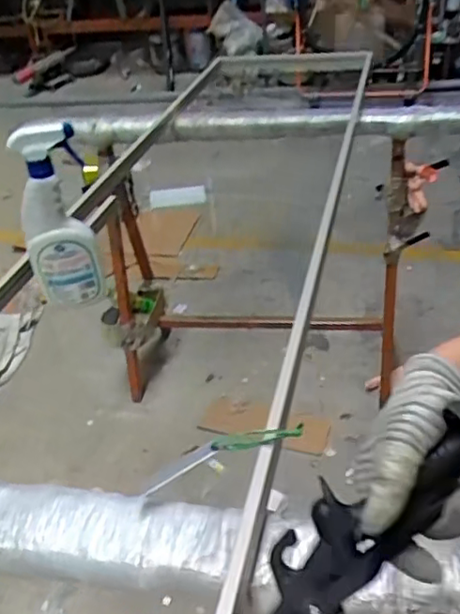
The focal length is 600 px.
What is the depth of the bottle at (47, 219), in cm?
80.1
